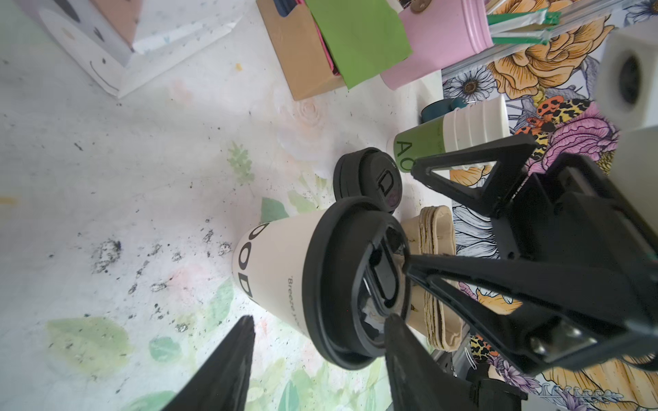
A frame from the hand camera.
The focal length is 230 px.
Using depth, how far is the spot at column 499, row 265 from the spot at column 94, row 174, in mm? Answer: It's about 222 mm.
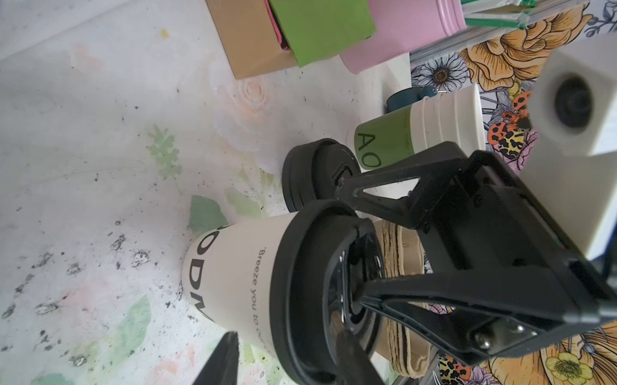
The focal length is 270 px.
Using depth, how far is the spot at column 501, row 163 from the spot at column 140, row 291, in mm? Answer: It's about 240 mm.
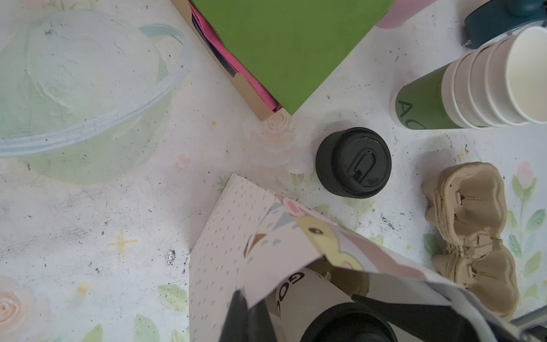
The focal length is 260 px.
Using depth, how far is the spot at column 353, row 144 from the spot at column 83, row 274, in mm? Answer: It's about 362 mm.
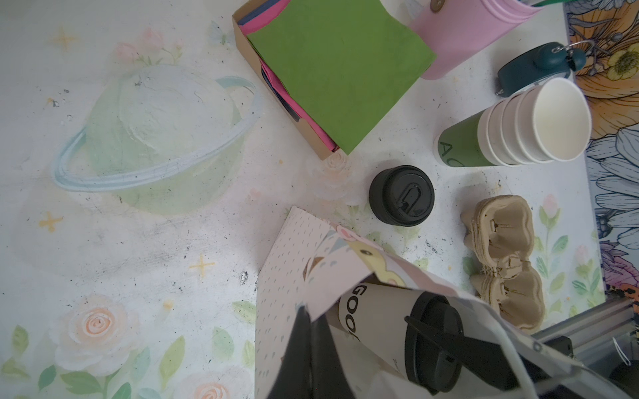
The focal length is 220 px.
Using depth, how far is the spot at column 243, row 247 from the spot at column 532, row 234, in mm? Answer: It's about 468 mm.
